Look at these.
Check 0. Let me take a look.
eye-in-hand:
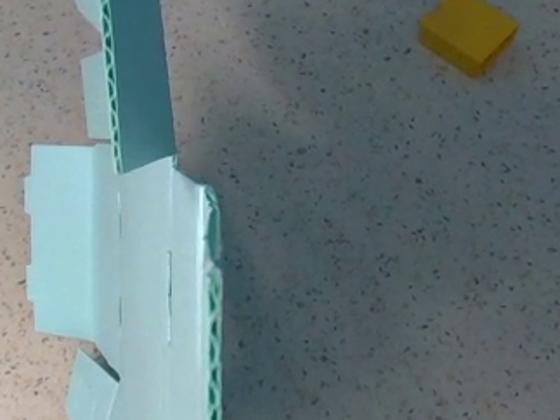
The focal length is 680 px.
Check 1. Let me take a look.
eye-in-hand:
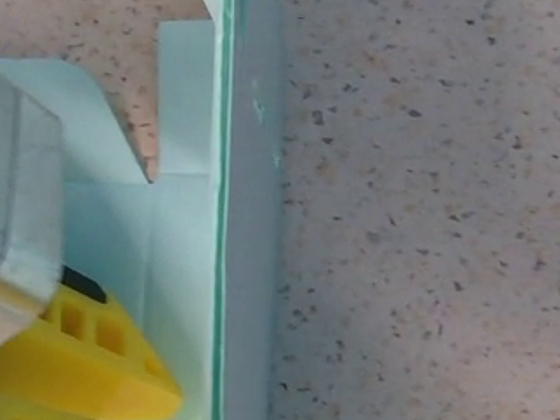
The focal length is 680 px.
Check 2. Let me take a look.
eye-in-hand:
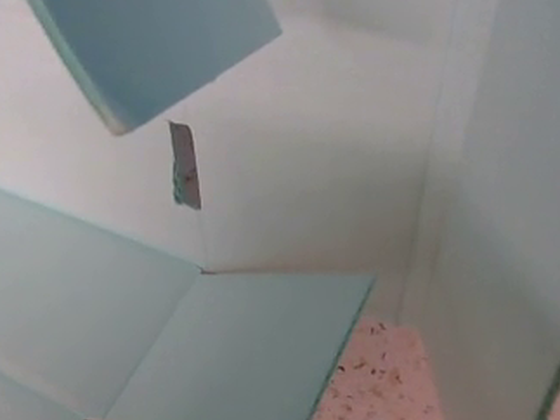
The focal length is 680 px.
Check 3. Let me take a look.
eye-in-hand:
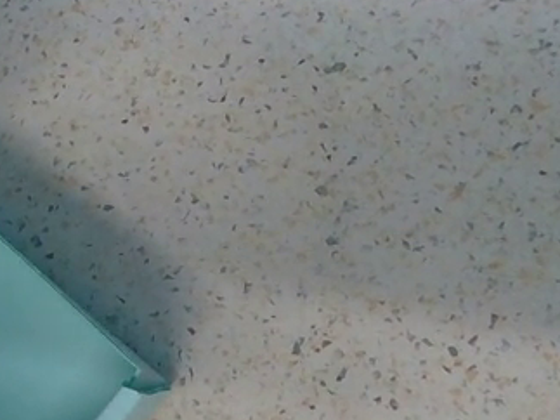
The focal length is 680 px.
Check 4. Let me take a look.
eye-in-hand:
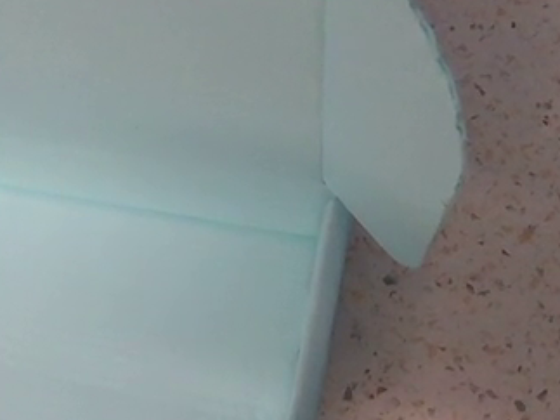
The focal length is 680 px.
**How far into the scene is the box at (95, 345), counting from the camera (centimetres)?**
21.0 cm

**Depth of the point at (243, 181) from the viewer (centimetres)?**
18.7 cm

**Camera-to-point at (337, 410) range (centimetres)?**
20.0 cm

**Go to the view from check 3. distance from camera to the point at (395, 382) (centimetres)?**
21.3 cm

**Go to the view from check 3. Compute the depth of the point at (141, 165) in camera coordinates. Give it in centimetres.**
23.8 cm

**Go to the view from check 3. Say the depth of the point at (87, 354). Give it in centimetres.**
21.8 cm

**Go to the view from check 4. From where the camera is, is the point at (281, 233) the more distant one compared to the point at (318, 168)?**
yep

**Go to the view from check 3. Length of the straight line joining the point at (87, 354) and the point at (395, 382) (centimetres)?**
10.0 cm

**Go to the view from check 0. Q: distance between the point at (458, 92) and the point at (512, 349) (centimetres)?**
14.1 cm

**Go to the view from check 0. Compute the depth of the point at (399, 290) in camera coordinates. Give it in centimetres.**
34.0 cm

